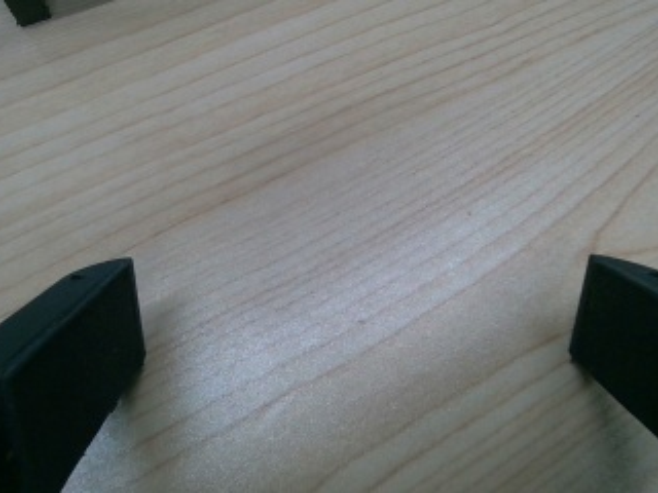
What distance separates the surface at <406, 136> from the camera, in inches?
6.7 inches, roughly.
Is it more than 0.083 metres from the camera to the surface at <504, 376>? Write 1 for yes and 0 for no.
1
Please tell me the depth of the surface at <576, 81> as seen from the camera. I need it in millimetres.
The depth is 187 millimetres.
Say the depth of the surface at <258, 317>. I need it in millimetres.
Its depth is about 135 millimetres.
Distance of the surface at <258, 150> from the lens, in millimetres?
About 165 millimetres from the camera.
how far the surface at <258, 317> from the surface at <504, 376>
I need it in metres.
Roughly 0.074 metres.
